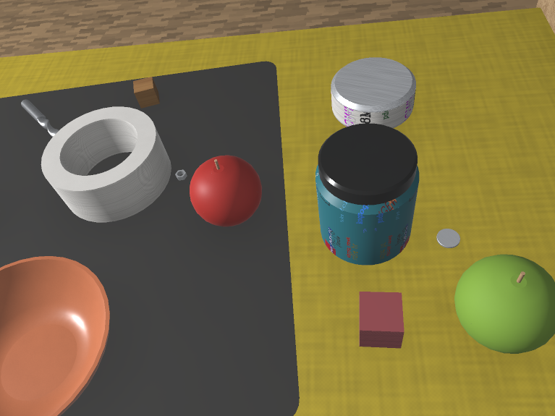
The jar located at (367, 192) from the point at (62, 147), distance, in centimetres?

30.7

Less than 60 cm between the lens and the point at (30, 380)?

yes

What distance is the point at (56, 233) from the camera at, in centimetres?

45.8

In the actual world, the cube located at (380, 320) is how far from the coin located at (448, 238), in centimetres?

10.9

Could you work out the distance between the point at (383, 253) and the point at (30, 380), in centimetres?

29.0

